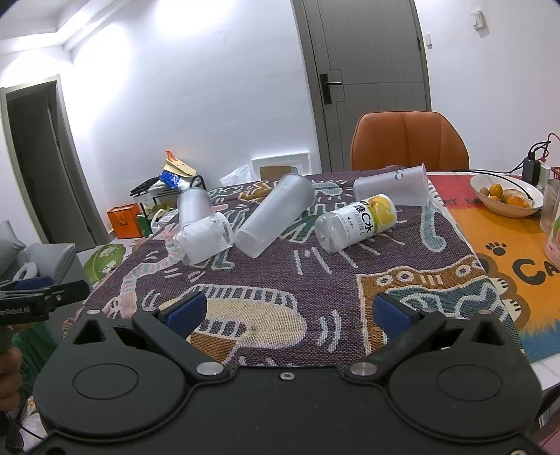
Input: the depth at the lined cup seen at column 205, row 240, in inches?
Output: 16.9 in
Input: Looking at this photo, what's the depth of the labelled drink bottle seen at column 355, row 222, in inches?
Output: 15.1 in
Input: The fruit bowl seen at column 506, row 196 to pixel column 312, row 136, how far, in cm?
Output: 157.1 cm
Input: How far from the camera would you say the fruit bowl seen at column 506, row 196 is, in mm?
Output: 426 mm
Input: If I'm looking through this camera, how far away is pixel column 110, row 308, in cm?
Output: 35.9 cm
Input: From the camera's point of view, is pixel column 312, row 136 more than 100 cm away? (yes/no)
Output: yes
